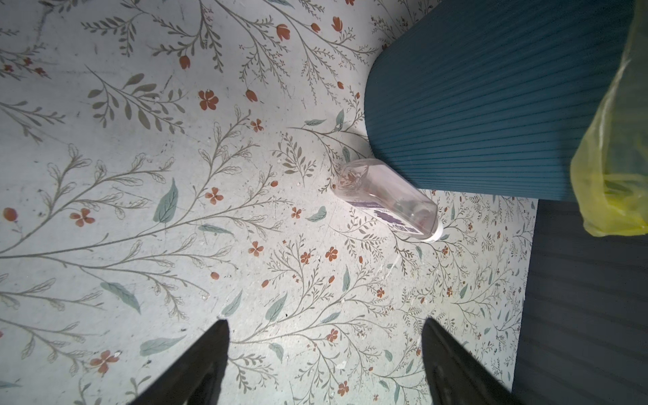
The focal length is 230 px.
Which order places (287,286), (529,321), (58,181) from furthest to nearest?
(529,321)
(287,286)
(58,181)

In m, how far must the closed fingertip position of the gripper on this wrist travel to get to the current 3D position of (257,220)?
0.156

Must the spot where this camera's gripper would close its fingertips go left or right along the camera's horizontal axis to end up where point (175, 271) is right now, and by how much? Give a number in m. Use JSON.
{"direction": "left", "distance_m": 0.128}

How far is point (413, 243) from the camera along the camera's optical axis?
0.362 meters

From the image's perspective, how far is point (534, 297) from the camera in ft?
2.069

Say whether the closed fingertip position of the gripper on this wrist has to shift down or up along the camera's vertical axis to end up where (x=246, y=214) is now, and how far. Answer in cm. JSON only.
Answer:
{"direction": "up", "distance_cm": 4.0}

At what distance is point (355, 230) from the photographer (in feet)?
0.980

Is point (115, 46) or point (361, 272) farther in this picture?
point (361, 272)

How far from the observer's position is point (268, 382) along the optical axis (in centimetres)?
24.4

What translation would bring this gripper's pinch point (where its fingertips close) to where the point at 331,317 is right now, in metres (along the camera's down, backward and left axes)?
(0.083, -0.190, -0.010)

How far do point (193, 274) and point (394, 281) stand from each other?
26.7cm

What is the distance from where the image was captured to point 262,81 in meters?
0.227

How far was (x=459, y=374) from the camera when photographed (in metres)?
0.068

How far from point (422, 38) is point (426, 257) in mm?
292

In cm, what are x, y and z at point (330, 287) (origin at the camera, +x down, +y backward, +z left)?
(9.7, -28.1, -0.8)

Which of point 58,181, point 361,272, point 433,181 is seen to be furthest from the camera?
point 361,272

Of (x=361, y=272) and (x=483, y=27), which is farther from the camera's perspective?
(x=361, y=272)

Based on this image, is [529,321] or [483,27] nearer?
[483,27]

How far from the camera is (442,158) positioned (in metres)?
0.234

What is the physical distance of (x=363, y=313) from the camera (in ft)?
1.025

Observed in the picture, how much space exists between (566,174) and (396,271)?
22.4cm

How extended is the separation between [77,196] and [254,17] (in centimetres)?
20.5

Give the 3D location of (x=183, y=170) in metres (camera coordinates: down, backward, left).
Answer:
(-0.026, -0.195, 0.121)

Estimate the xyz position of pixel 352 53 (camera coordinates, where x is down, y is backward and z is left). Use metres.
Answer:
(-0.174, -0.283, -0.035)

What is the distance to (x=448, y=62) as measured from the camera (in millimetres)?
197

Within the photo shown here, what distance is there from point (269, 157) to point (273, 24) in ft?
0.411

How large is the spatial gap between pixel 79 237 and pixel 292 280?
177 millimetres
